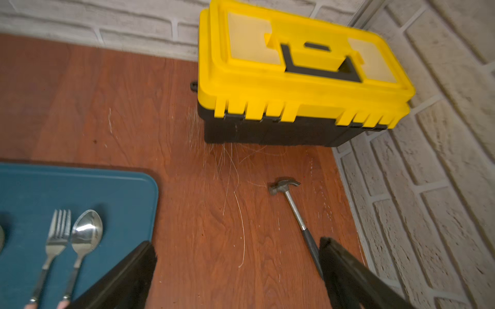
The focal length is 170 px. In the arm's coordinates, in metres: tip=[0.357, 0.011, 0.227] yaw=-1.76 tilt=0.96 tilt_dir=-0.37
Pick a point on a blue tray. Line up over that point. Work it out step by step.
Blue tray: at (38, 190)
Spot straight below the gripper: (209, 249)
Offset right in the picture ≈ -0.258 m
Offset up in the picture ≈ 0.070 m
Picture right, in the arm's axes = (cos(yaw), sin(yaw)) = (cos(-1.76), sin(-1.76)) = (-0.188, -0.982)
Picture up, in the arm's axes = (-sin(yaw), cos(yaw)) = (0.982, -0.188)
Move = offset right × picture right + offset up × picture up = -0.258 × (-0.188, -0.982) + 0.070 × (0.982, -0.188) = (0.117, 0.240) m
New position = tip + move = (0.357, 0.011) + (0.117, 0.240) = (0.474, 0.251) m
Length of the move = √(0.117² + 0.240²) = 0.267 m
Already lined up (within 0.02 m)? 0.267 ≥ 0.02, so no
